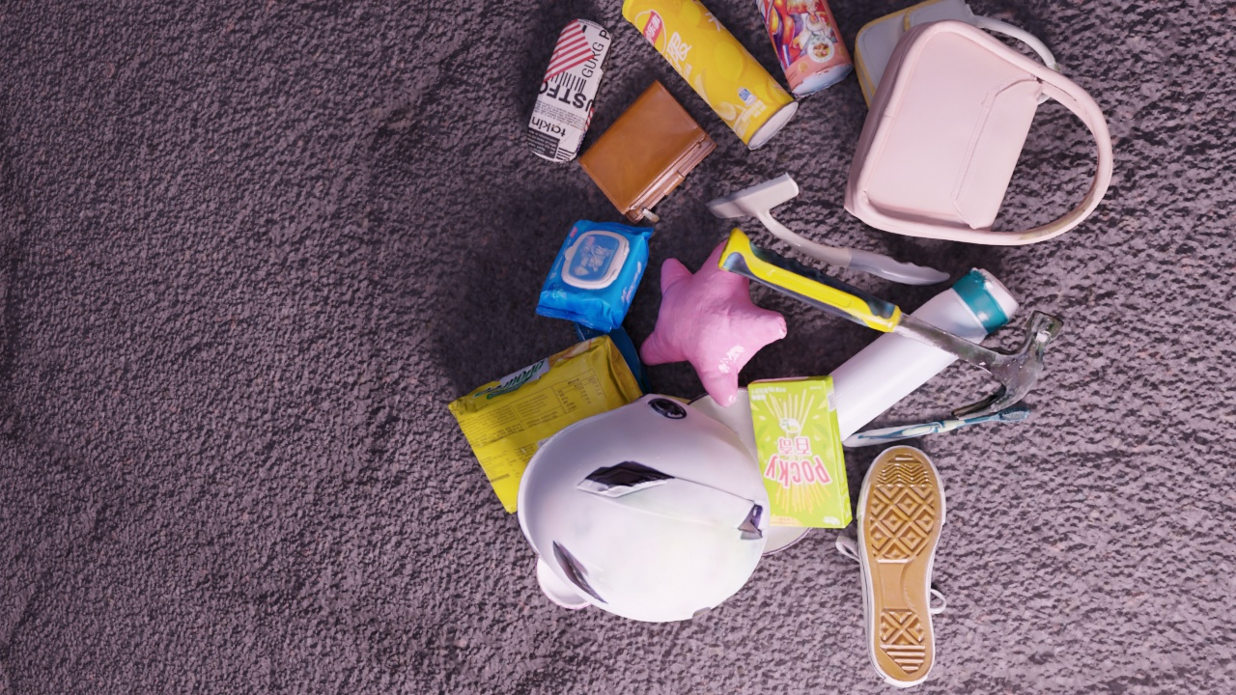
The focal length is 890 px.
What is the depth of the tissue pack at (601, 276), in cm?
98.9
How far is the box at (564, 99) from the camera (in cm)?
101.8
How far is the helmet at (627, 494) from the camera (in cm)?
87.3
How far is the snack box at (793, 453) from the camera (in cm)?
91.8
